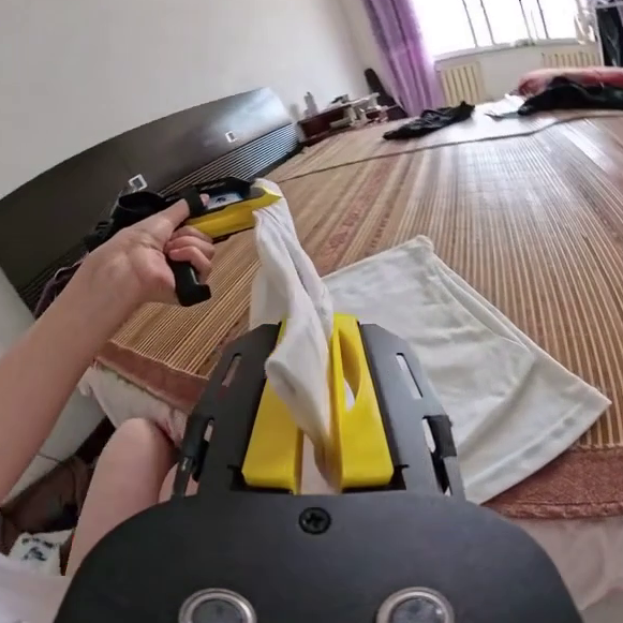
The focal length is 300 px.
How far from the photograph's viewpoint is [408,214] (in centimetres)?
76.1

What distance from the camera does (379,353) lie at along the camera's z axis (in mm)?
94

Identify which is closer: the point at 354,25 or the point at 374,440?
the point at 374,440

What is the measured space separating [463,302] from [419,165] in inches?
31.10

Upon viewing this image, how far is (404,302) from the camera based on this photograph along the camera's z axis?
0.505 meters

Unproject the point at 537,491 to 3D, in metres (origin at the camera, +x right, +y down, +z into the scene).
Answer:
(0.222, 0.187, 0.222)

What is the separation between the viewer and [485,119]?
123.4cm

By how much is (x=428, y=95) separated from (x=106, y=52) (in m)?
4.255

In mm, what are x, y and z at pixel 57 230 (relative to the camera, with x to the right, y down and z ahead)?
(-1299, -378, 1184)

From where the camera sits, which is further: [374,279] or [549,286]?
[374,279]

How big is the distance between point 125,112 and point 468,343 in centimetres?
220.3

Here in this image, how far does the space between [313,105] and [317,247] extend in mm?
2759

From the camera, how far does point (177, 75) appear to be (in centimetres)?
167.8

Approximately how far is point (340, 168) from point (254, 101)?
1.568 meters

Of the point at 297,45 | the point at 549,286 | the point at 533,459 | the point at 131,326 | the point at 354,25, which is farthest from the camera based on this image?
the point at 354,25

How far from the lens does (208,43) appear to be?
1.811 meters

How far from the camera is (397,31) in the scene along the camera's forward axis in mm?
3135

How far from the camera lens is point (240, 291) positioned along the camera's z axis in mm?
798

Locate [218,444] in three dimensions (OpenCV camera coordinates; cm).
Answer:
(-2.2, 3.2, 6.8)

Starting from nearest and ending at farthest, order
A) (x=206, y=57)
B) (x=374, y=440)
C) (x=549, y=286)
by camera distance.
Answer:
(x=374, y=440), (x=549, y=286), (x=206, y=57)

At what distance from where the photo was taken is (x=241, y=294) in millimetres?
780

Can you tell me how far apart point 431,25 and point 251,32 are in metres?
2.919

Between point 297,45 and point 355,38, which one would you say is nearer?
point 297,45
